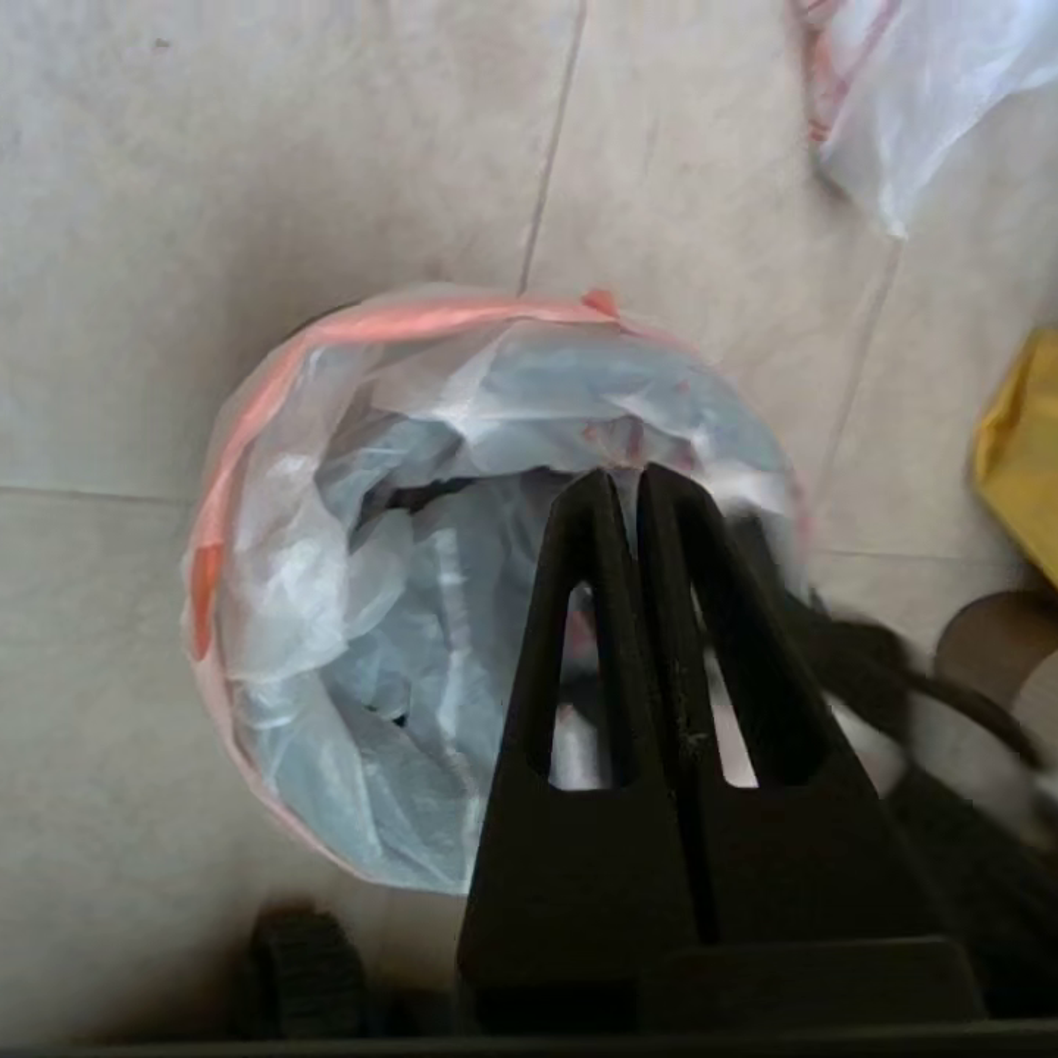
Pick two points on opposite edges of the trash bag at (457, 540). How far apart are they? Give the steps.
True size ≈ 22.9 cm
Edges: (227, 747), (679, 343)
Size in the image = √((679 − 227)² + (747 − 343)²) = 606 px
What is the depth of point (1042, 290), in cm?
83.2
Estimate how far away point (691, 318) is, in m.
0.70
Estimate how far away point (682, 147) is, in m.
0.64
